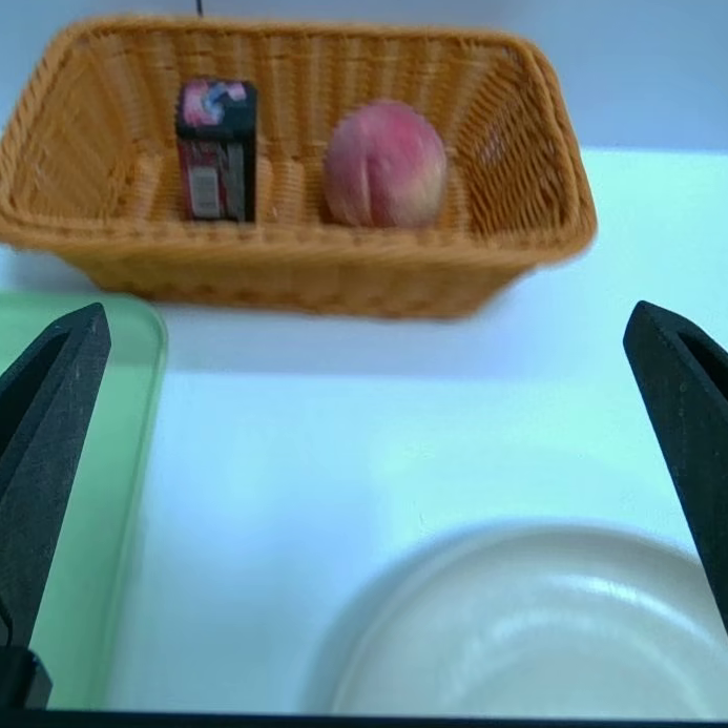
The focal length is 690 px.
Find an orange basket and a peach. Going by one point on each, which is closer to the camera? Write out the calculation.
Orange basket: at (78, 190), depth: about 39.5 cm
Peach: at (387, 151), depth: about 35.7 cm
Compare the depths: 35.7 < 39.5
Answer: peach
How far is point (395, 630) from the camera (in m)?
0.269
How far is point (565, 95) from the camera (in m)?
0.460
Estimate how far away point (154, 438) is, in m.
0.349
